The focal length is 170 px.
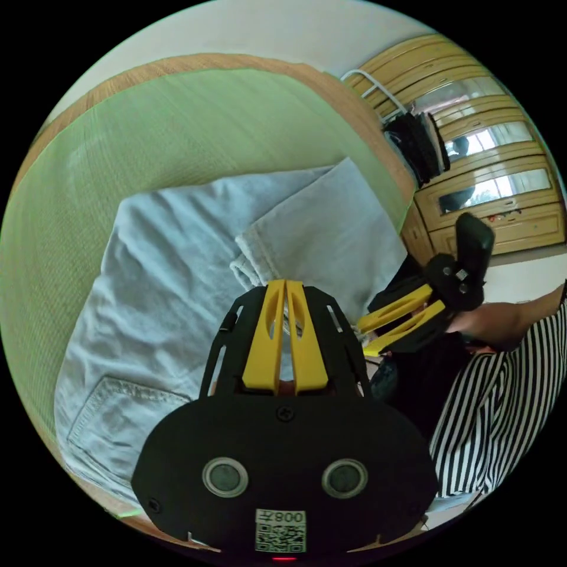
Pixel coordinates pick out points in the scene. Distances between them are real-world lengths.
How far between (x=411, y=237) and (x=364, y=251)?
73.27 inches

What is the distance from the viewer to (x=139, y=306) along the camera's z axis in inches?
5.74

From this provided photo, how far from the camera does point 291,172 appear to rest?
0.897 ft

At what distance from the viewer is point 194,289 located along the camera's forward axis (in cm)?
19.4

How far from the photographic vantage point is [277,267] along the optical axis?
0.238m

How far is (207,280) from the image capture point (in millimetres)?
205

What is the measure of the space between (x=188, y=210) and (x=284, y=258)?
6.02 inches

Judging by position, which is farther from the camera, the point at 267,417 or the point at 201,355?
the point at 201,355

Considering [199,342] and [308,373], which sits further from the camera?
[199,342]

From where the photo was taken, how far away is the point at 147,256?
15.5cm

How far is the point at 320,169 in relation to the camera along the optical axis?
322mm

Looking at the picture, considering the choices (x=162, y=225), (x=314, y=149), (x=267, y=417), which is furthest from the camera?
(x=314, y=149)

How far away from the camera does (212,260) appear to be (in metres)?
0.209

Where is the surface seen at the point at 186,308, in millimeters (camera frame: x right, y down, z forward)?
(-127, 24, 187)

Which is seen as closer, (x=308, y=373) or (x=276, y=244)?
(x=308, y=373)

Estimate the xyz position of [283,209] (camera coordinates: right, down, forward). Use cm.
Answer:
(-0.5, -13.1, 25.6)

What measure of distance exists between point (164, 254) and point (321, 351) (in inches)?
8.06

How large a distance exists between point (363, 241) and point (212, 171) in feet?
1.090

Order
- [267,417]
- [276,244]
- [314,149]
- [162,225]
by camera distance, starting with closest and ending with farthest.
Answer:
[267,417] → [162,225] → [276,244] → [314,149]

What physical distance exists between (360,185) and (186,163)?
382 mm

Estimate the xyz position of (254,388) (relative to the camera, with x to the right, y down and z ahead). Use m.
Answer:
(-0.013, 0.041, 0.060)

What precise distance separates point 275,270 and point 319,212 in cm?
14.5

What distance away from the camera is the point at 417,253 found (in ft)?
5.356
